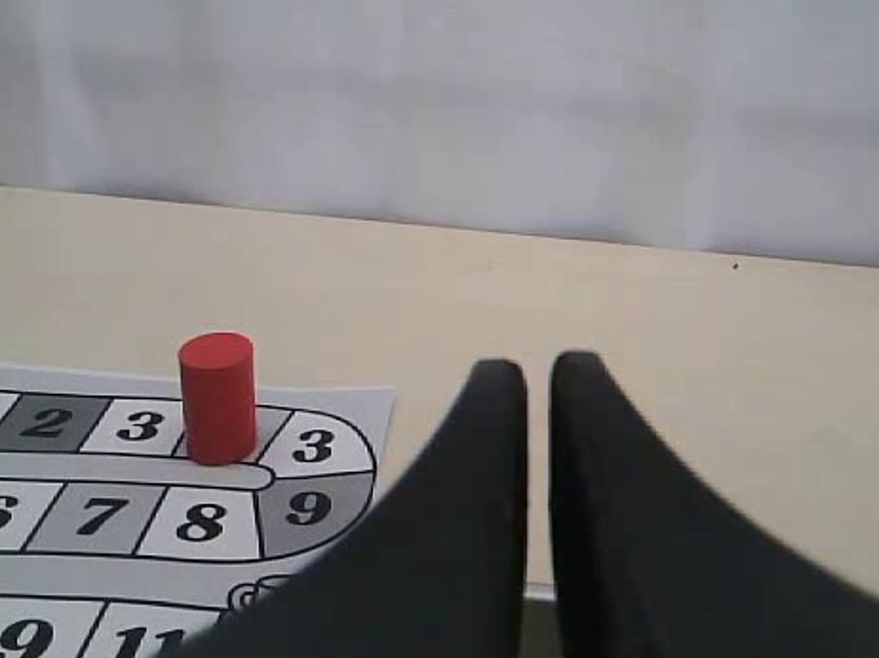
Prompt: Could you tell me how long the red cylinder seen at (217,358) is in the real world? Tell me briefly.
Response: around 6.3 centimetres

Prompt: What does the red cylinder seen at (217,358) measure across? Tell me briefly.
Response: Close to 3.2 centimetres.

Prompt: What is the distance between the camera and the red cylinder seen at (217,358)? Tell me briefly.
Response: Around 44.5 centimetres.

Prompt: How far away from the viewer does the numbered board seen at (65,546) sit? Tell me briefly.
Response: 40.5 centimetres.

